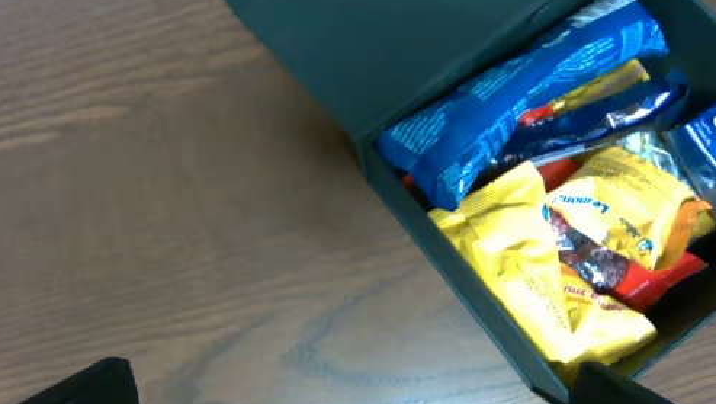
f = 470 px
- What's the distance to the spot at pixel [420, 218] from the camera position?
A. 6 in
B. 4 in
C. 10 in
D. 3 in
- C
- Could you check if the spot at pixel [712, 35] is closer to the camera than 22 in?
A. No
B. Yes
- B
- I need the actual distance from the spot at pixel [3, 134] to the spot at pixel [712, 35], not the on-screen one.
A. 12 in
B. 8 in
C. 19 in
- C
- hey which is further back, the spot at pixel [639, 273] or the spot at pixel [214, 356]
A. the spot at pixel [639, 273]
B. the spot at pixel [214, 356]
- B
